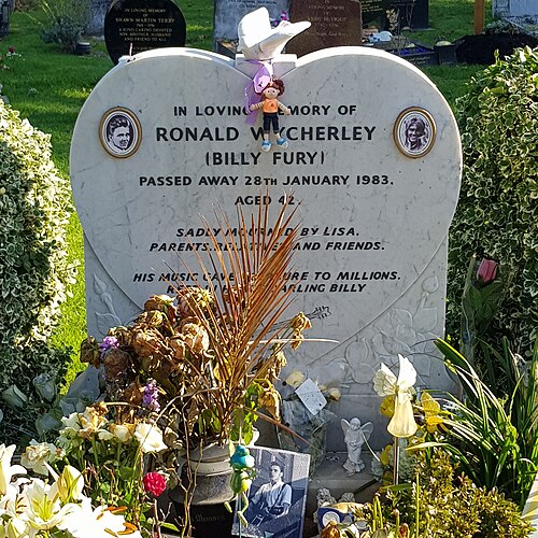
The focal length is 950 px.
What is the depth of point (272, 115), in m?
3.87
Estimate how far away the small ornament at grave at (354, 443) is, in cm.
400.0
